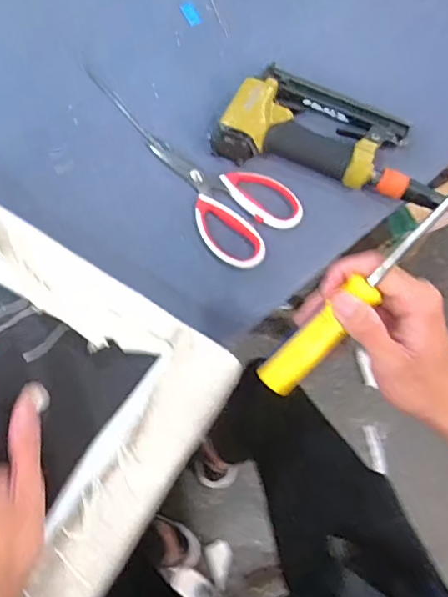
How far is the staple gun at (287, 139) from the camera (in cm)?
56.0
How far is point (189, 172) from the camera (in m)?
0.549
